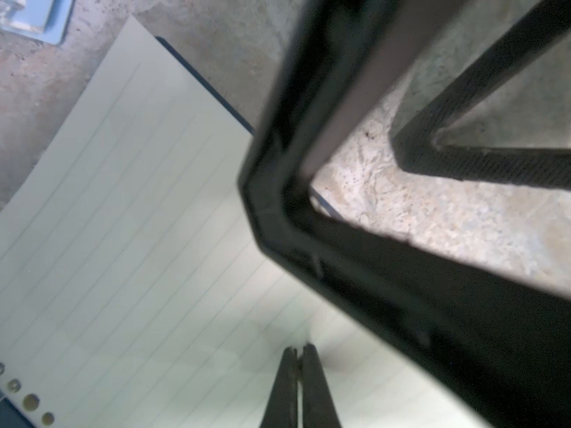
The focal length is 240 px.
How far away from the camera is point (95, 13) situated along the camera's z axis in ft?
0.297

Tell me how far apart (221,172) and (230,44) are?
0.042m

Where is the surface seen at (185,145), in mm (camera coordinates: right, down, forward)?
(-36, -23, 90)

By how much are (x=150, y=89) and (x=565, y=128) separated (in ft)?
0.486

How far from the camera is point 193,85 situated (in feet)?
0.289

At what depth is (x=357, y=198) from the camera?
0.091 m

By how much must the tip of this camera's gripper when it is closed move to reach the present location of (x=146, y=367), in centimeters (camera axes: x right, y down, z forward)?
(-6.1, 0.6, 0.4)

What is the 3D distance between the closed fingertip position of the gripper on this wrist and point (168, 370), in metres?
0.052

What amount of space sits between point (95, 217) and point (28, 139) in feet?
0.121

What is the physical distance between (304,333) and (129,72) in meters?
0.109

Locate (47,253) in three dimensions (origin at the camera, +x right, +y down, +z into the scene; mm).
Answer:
(-93, 15, 101)

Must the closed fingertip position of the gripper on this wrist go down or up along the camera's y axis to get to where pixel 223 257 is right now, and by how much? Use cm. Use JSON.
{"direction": "up", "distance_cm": 3.6}

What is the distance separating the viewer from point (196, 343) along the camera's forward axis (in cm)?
9.4

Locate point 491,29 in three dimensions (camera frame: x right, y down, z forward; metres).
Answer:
(0.072, -0.060, 0.079)

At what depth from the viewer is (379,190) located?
9.0 centimetres

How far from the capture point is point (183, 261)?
3.68 inches

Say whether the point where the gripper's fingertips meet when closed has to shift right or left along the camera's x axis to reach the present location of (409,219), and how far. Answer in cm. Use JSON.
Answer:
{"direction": "right", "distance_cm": 4.2}

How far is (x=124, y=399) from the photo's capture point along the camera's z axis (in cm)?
10.1

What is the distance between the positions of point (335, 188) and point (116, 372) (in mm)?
111

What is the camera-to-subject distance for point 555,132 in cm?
7.9

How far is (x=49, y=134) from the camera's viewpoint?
97 millimetres
